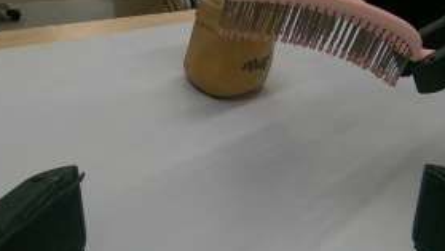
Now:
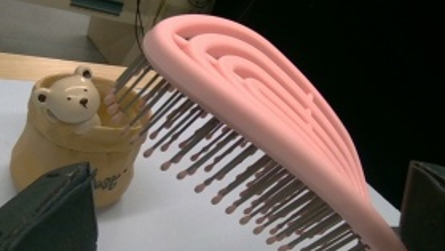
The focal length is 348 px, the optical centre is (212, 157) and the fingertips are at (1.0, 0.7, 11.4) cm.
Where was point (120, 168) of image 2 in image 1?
[268, 51]
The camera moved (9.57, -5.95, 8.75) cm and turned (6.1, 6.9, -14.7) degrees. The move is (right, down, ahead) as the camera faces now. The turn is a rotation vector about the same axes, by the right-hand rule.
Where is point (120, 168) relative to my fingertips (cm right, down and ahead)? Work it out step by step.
In image 1: (268, 51)
Lens distortion: small
Corrected for the turn = (268, 51) rotated by (-6.1, -6.9, 14.7) degrees = (245, 103)
Parallax in x = 245 - 120 = 125 px
Pixels from centre = 245 - 212 = 33 px
Depth = (focal length * move right - pixels from centre * move ahead) / parallax = (348 * 9.57 - 33 * 8.75) / 125 = (3330.36 - 288.75) / 125 = 3041.61 / 125 = 24.3 cm
Right of the camera = (x - centre x) * depth / focal length = (120 - 212) * 24.3 / 348 = -6.4 cm
Down from the camera = (y - centre y) * depth / focal length = (168 - 157) * 24.3 / 348 = 0.8 cm
From the fingertips = (right, down, depth) - fingertips = (-6.4, 0.8, 24.3) - (1.0, 0.7, 11.4) = (-7.4, 0.1, 12.9) cm
Between the fingers? no
